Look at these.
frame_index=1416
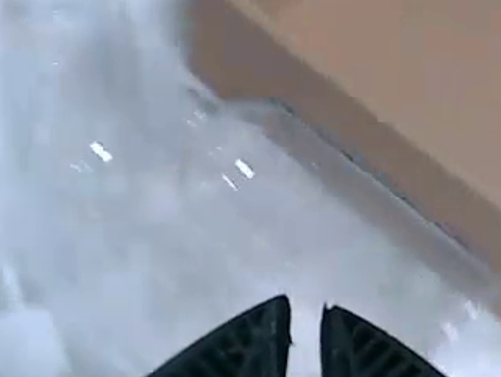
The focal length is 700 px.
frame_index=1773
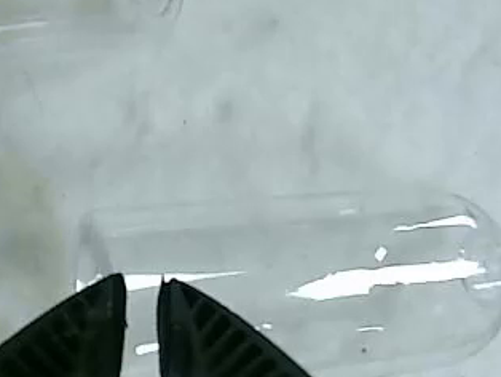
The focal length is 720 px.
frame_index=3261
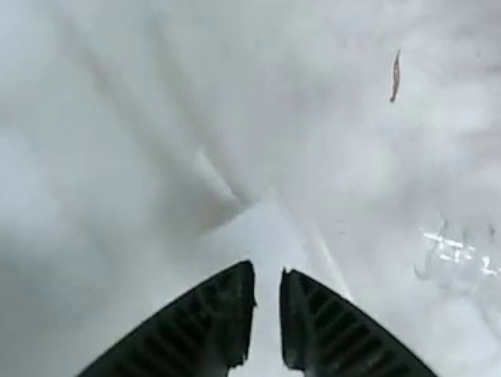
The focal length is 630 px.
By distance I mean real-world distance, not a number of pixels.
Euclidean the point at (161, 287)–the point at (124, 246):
0.6 in
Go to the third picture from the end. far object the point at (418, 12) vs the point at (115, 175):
the point at (418, 12)
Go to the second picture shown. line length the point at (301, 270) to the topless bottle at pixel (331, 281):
0.4 in
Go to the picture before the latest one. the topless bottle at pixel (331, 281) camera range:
8.2 in
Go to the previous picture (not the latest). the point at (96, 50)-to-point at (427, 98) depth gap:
1.7 in
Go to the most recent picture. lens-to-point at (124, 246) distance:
6.8 in
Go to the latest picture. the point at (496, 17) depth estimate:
7.3 in
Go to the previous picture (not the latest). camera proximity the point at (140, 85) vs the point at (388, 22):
the point at (140, 85)
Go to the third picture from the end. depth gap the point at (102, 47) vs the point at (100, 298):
1.8 in
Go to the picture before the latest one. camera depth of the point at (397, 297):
8.5 in
